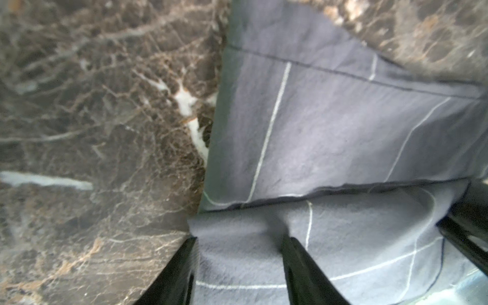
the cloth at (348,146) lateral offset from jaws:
0.057 meters to the right
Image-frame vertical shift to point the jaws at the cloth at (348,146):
Up
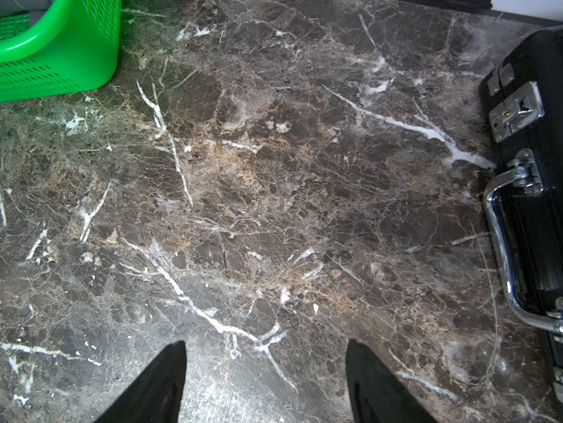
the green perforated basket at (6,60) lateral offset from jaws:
0.257 meters to the left
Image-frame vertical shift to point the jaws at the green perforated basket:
Up
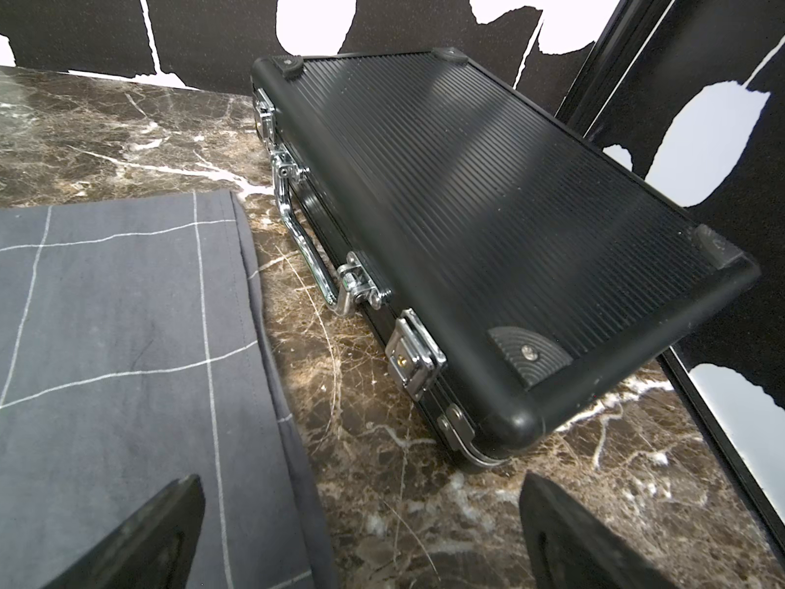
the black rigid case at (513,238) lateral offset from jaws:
0.080 meters to the right
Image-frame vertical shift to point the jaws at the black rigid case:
Up
